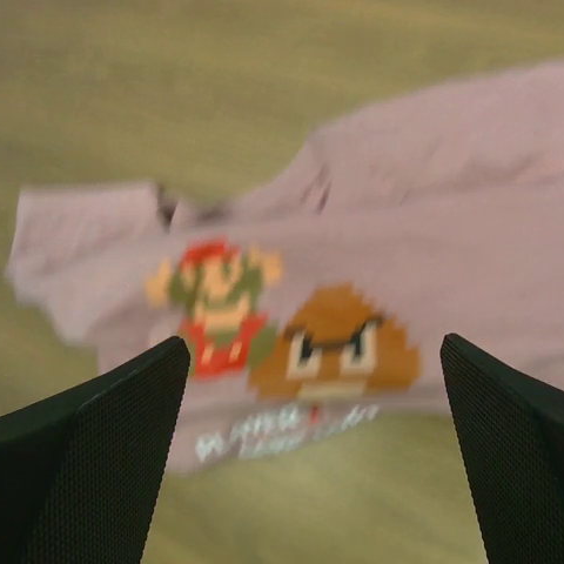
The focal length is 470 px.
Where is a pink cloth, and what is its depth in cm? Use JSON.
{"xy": [516, 210], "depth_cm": 30.5}
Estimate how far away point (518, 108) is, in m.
0.311
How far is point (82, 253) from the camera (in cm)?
40.6
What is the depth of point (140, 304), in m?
0.363
